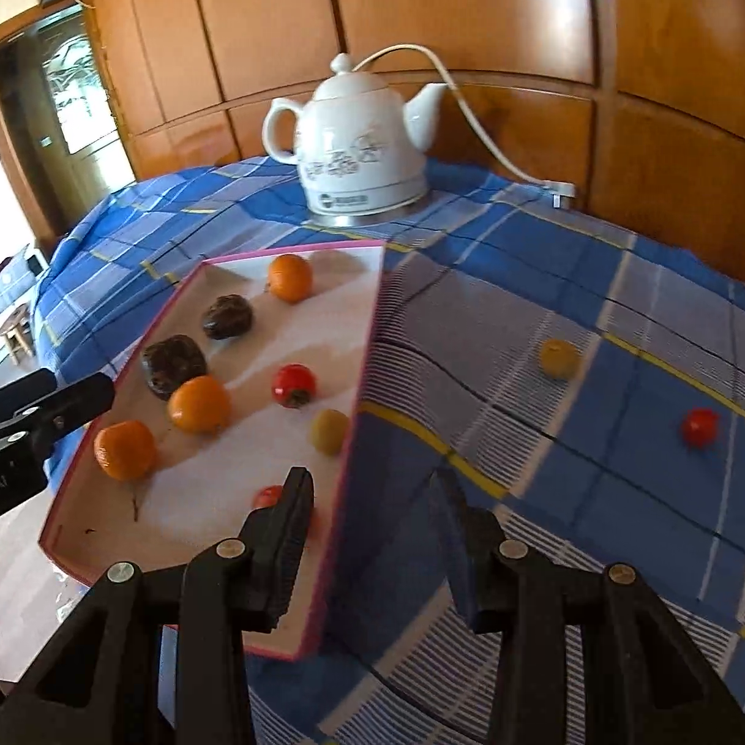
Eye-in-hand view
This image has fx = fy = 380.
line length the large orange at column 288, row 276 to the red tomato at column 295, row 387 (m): 0.113
